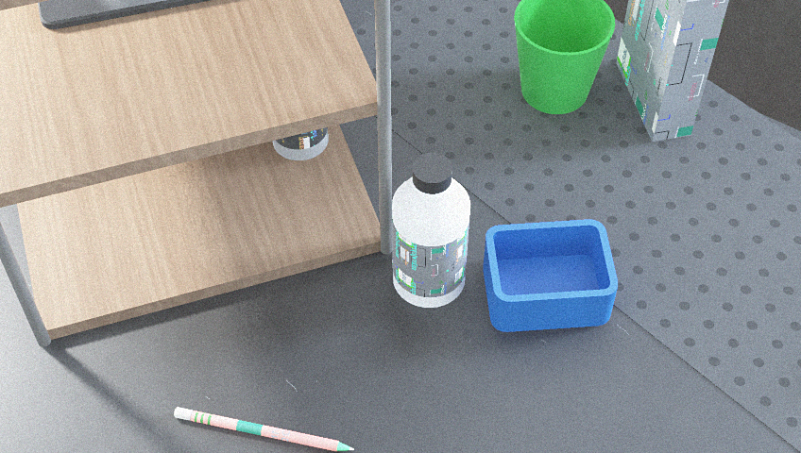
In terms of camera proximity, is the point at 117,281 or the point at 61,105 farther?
the point at 117,281

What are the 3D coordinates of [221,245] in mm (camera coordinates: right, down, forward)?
(-150, 16, 1022)

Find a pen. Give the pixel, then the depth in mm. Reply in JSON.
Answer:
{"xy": [260, 429], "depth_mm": 924}

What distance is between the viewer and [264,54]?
91.9 centimetres

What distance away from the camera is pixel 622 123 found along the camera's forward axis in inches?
44.24

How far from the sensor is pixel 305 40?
0.929 m

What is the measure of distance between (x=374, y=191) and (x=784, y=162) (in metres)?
0.370

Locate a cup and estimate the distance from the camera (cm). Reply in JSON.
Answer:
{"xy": [565, 33], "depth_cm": 113.6}

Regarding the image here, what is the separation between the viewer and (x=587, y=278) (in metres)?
1.013

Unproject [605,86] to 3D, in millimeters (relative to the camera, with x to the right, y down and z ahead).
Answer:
(194, -133, 1152)

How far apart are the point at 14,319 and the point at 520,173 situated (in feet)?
1.479

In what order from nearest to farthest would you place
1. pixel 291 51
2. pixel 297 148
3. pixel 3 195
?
pixel 3 195 < pixel 291 51 < pixel 297 148

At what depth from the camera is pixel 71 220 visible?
1038mm

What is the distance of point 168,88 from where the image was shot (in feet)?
2.946

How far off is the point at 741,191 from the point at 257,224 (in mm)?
426

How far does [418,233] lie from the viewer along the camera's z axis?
3.028 feet

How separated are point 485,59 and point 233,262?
335mm

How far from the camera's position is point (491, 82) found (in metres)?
1.156

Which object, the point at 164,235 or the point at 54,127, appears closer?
the point at 54,127
